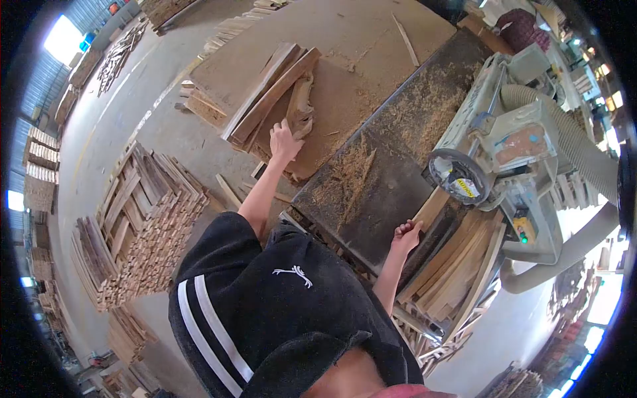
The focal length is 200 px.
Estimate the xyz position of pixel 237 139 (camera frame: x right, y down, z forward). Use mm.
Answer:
(-272, -165, 593)

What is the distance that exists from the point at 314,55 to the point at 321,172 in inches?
18.68

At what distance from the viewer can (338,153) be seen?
66.3 cm

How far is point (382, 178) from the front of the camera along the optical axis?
0.669 metres

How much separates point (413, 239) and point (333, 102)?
0.539 meters

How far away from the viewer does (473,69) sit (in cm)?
72.5

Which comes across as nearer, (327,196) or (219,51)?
(327,196)

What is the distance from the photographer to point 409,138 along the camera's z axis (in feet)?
2.199

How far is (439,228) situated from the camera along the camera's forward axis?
1.972 feet

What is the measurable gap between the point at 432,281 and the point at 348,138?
1.931 feet

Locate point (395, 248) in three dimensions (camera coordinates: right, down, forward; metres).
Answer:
(0.209, 0.167, 0.546)

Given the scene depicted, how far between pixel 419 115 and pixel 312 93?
0.415m

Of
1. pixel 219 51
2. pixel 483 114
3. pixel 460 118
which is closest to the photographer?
pixel 483 114

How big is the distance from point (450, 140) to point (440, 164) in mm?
88

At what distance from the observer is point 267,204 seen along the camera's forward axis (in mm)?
462

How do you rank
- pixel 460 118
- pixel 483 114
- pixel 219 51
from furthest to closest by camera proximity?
pixel 219 51 → pixel 460 118 → pixel 483 114

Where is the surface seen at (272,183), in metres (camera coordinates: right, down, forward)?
(-0.125, -0.020, 0.495)

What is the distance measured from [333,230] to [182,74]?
81.31 inches

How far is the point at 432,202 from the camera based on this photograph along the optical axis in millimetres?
631

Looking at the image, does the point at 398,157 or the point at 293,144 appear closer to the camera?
the point at 293,144

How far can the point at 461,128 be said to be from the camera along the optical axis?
51.8 cm

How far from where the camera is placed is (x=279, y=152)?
55.2 centimetres

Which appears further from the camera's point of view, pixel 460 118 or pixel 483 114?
pixel 460 118
